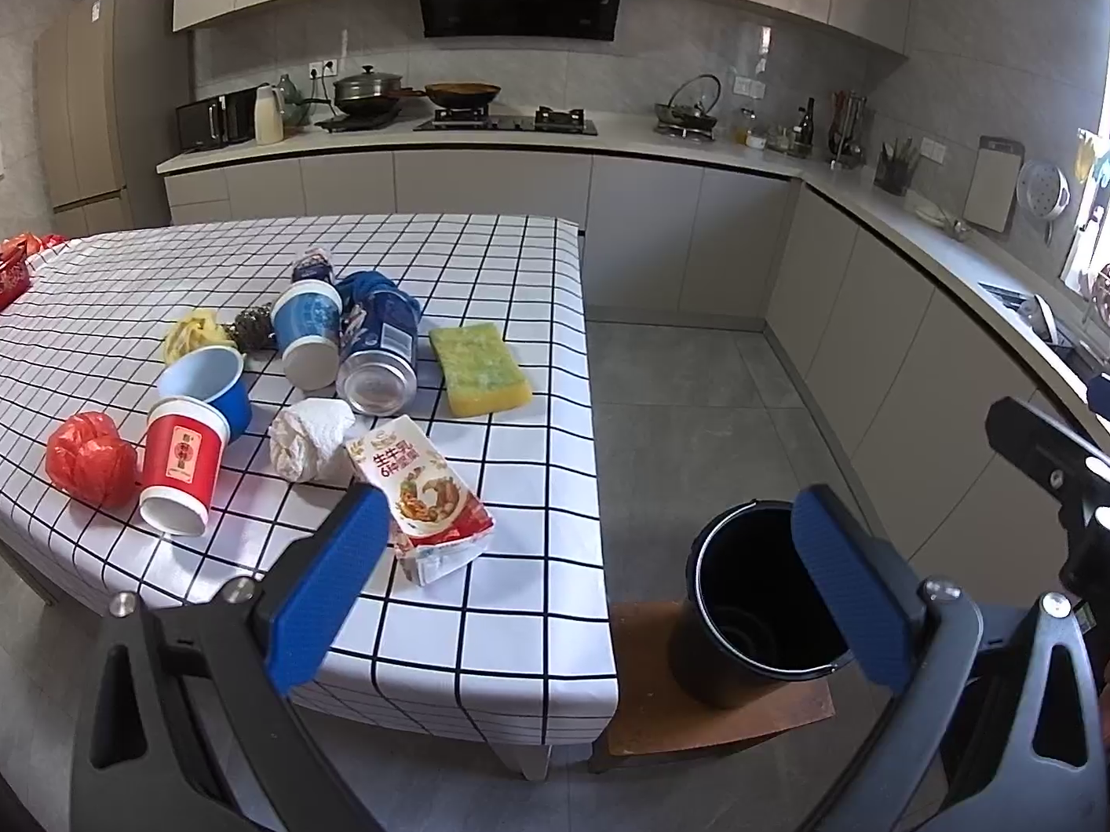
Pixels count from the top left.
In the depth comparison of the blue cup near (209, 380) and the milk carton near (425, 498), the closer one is the milk carton.
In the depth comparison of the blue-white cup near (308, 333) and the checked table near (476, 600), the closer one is the checked table.
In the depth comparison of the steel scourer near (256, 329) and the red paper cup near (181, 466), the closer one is the red paper cup.
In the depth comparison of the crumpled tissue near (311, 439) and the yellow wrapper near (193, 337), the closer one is the crumpled tissue.
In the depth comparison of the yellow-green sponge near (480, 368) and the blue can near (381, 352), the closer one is the blue can.
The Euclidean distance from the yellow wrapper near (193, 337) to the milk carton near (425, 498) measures 28.9 cm.
